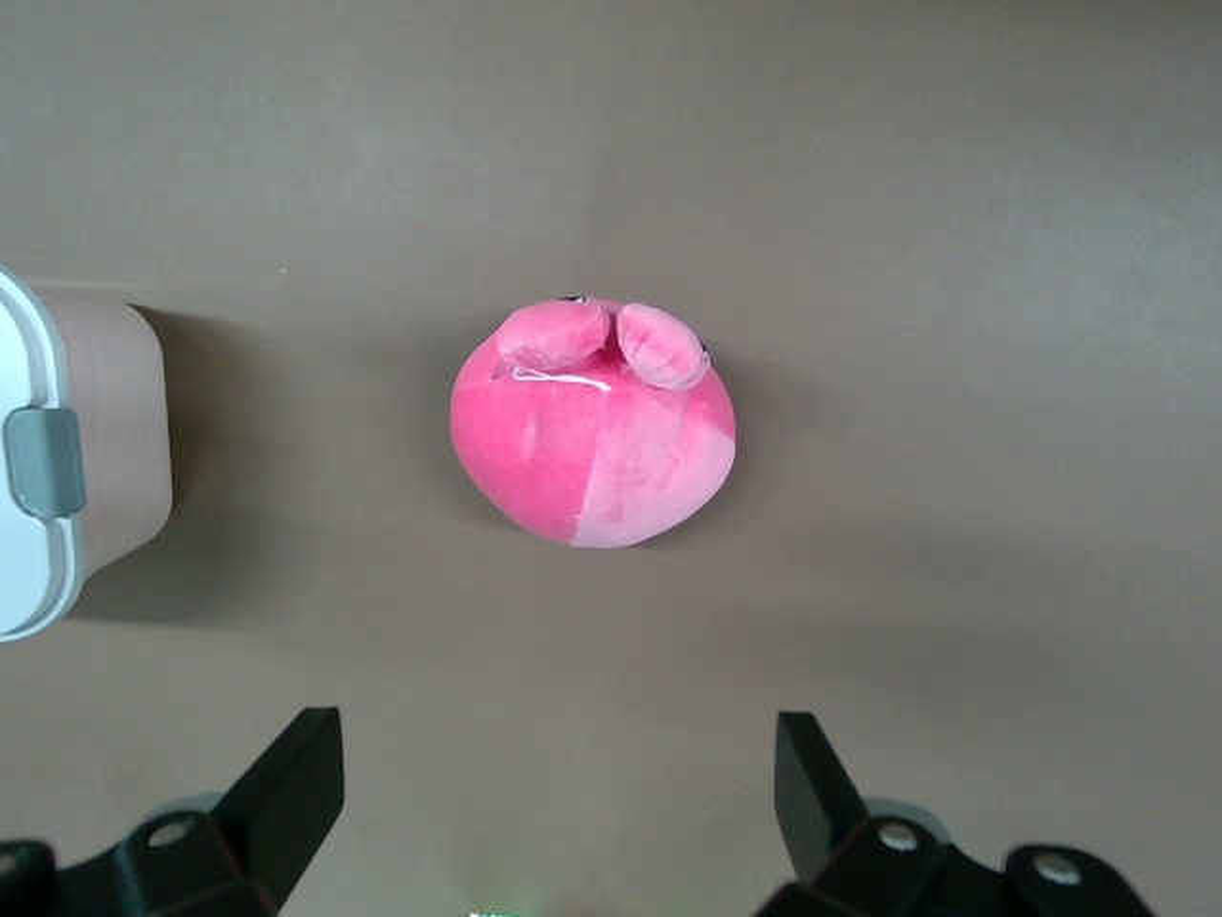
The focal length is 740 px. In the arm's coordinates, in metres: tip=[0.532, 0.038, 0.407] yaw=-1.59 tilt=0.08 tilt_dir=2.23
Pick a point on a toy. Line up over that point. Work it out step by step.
Toy: at (592, 415)
Going straight down, the gripper lands at: (622, 483)
Error right in the picture ≈ -0.017 m
Error up in the picture ≈ 0.042 m
Picture right, in the arm's axes = (cos(yaw), sin(yaw)) = (cos(-1.59), sin(-1.59)) = (-0.019, -1.000)
Picture up, in the arm's axes = (-sin(yaw), cos(yaw)) = (1.000, -0.019)
Move = error right × picture right + error up × picture up = -0.017 × (-0.019, -1.000) + 0.042 × (1.000, -0.019) = (0.042, 0.016) m
Goal = tip + move = (0.532, 0.038) + (0.042, 0.016) = (0.574, 0.054) m
Distance to move = √(0.042² + 0.016²) = 0.045 m
Lined up to begin with (within 0.02 m)? 0.045 ≥ 0.02, so no
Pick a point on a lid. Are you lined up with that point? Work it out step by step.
Lid: at (41, 444)
Going straight down, the gripper lands at: (622, 483)
Error right in the picture ≈ -0.341 m
Error up in the picture ≈ 0.027 m
Picture right, in the arm's axes = (cos(yaw), sin(yaw)) = (cos(-1.59), sin(-1.59)) = (-0.019, -1.000)
Picture up, in the arm's axes = (-sin(yaw), cos(yaw)) = (1.000, -0.019)
Move = error right × picture right + error up × picture up = -0.341 × (-0.019, -1.000) + 0.027 × (1.000, -0.019) = (0.033, 0.340) m
Goal = tip + move = (0.532, 0.038) + (0.033, 0.340) = (0.565, 0.378) m
Distance to move = √(0.033² + 0.340²) = 0.342 m
Lined up (within 0.02 m)? 0.342 ≥ 0.02, so no
